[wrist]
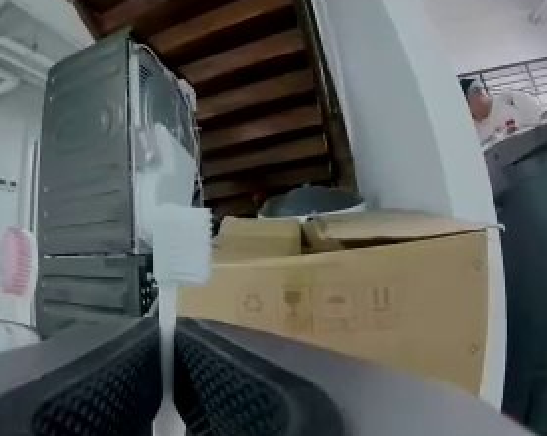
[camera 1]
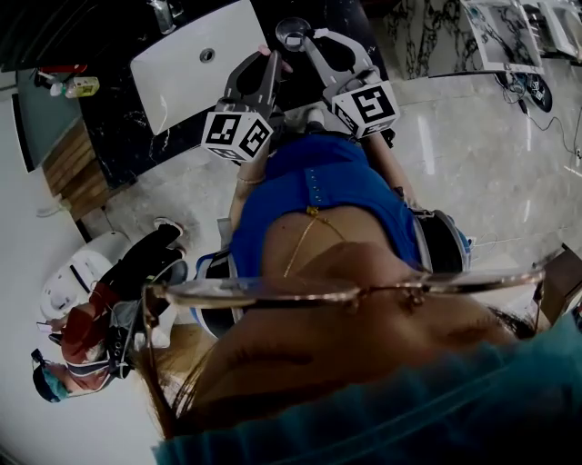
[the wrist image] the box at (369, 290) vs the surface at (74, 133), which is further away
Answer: The surface at (74, 133) is deeper.
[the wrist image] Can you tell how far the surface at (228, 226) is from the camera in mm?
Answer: Maybe 1037 mm.
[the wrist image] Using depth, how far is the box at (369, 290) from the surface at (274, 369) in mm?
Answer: Just about 394 mm.
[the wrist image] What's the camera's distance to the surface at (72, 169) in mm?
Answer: About 898 mm.
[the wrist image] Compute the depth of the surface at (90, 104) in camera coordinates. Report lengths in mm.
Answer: Around 897 mm.
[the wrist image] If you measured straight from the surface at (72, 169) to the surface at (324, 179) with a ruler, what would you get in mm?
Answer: Roughly 2088 mm.
